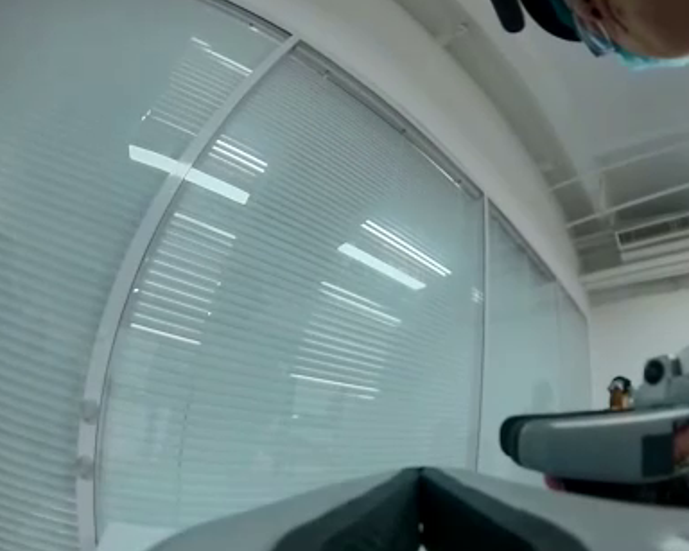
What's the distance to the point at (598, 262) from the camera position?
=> 2.53 m
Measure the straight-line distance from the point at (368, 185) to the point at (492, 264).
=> 0.82 m
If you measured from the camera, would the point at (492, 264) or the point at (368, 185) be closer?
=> the point at (368, 185)
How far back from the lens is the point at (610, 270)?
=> 2.24 m
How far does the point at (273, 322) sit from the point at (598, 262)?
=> 3.82 m
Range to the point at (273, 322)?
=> 0.62 m
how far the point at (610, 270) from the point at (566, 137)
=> 1.63 m
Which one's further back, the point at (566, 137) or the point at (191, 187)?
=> the point at (566, 137)
